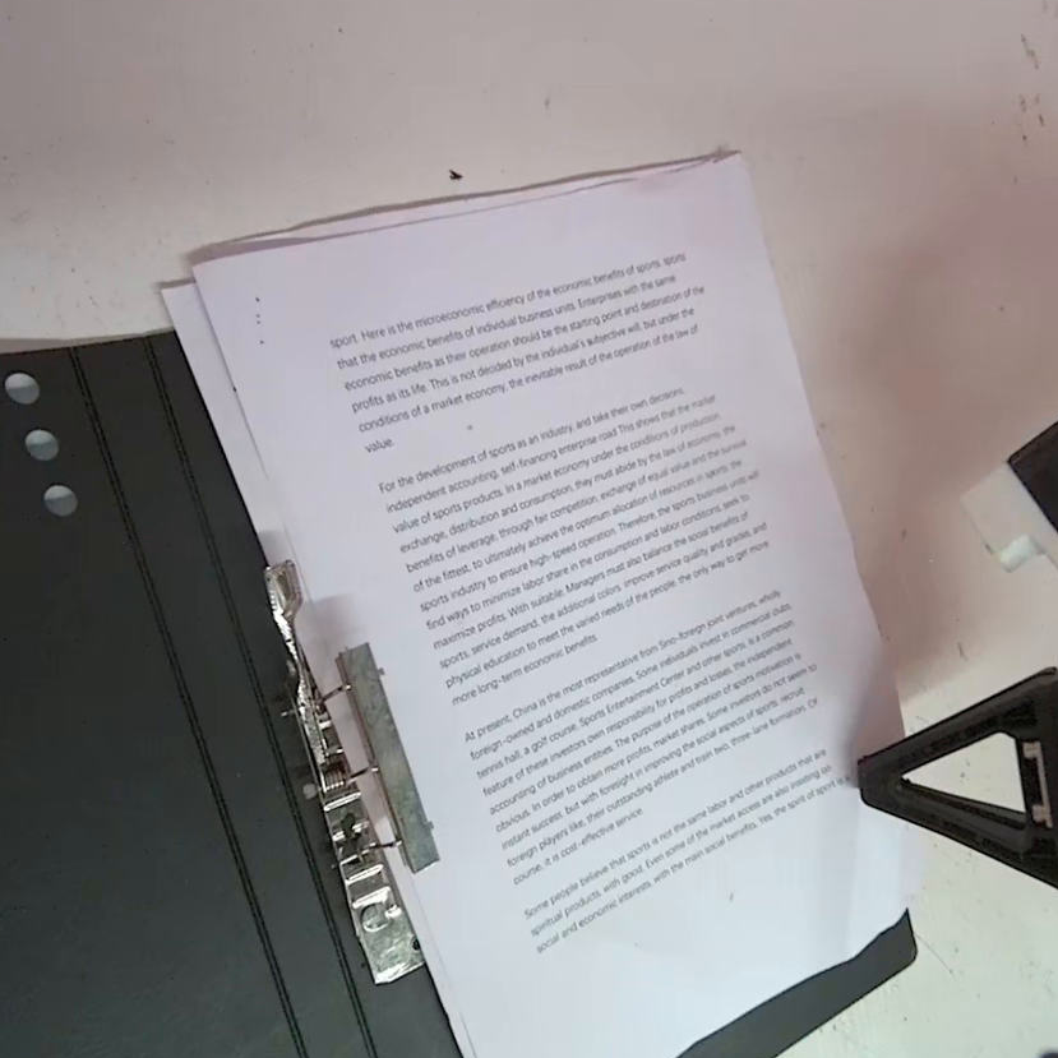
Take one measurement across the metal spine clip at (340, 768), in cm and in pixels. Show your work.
Physical span: about 13.4 cm
Edges: (285, 562), (396, 978)
Span in the image = sqrt((396 - 285)^2 + (978 - 562)^2) = 431 px
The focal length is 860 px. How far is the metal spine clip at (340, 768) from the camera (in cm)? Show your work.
Distance from the camera = focal length * physical span / span in the image = 860 * 13.4 / 431 = 26.7 cm
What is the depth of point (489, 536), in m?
0.302
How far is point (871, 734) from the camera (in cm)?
37.9
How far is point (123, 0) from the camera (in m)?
0.254
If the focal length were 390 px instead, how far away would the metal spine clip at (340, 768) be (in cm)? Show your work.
Distance from the camera = focal length * physical span / span in the image = 390 * 13.4 / 431 = 12.1 cm
